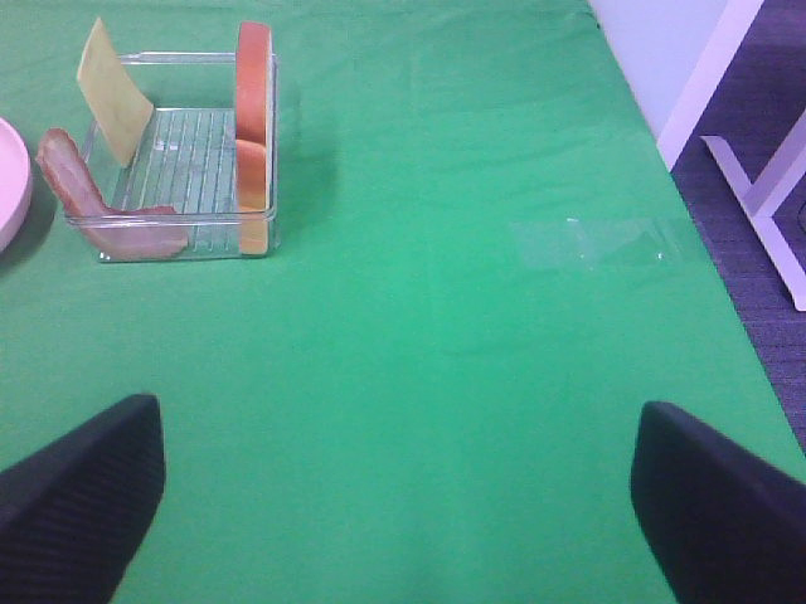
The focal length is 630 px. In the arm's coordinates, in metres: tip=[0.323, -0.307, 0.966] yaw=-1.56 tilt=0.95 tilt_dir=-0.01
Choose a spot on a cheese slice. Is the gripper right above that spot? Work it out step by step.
Cheese slice: at (111, 92)
Spot straight below the gripper: (382, 602)
Error right in the picture ≈ -0.202 m
Error up in the picture ≈ 0.337 m
Picture right, in the arm's axes = (cos(yaw), sin(yaw)) = (cos(-1.56), sin(-1.56)) = (0.011, -1.000)
Picture up, in the arm's axes = (-sin(yaw), cos(yaw)) = (1.000, 0.011)
Move = error right * picture right + error up * picture up = -0.202 * (0.011, -1.000) + 0.337 * (1.000, 0.011) = (0.335, 0.206) m
Goal = tip + move = (0.323, -0.307) + (0.335, 0.206) = (0.658, -0.101) m
Distance to move = sqrt(0.335^2 + 0.206^2) = 0.393 m
Lined up (within 0.02 m)? 0.393 >= 0.02, so no
